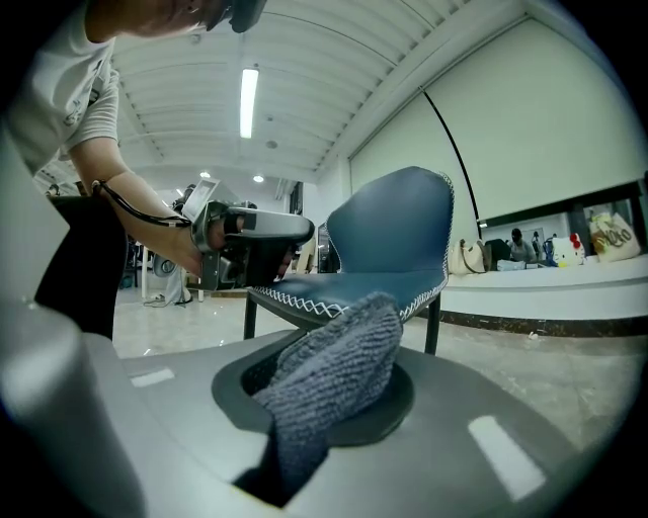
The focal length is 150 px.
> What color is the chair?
Dark blue with white stitching.
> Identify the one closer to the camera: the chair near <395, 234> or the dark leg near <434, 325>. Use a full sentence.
For the chair near <395, 234> versus the dark leg near <434, 325>, closer to the camera is the dark leg.
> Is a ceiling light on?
Yes, it is lit.
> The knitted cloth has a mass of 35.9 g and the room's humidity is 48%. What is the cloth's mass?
The cloth's mass is 35.9 g.
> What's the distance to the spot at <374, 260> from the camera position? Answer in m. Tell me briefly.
The depth of the spot at <374, 260> is 0.488 m.
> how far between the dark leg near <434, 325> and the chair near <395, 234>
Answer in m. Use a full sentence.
The direct distance between the dark leg near <434, 325> and the chair near <395, 234> works out to 0.271 m.
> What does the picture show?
A fisheye view of a bright room shows a grey-blue knitted cloth in front of a dark blue chair, with a person on the left holding a device.
